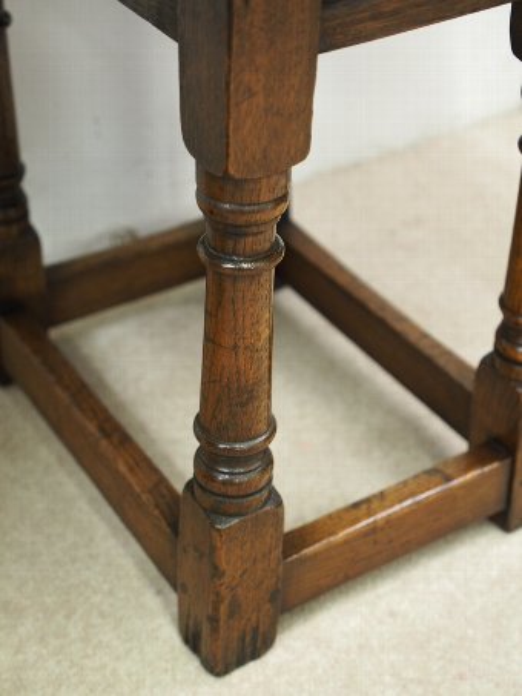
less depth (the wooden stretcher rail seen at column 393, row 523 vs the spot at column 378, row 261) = wooden stretcher rail seen at column 393, row 523
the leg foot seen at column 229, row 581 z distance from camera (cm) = 119.6
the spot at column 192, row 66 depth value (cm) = 104.7
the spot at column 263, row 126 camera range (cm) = 104.5
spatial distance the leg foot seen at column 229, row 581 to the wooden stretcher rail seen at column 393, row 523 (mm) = 130
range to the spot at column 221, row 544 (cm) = 117.8
